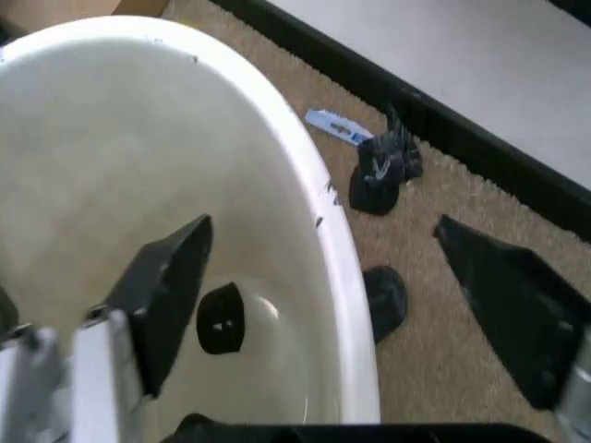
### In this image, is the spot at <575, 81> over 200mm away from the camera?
Yes

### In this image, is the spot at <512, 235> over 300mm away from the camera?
Yes

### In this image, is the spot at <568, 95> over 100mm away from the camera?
Yes

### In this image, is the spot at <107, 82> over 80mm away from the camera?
Yes

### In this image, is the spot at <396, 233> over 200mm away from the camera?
Yes

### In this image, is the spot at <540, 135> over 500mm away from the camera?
No

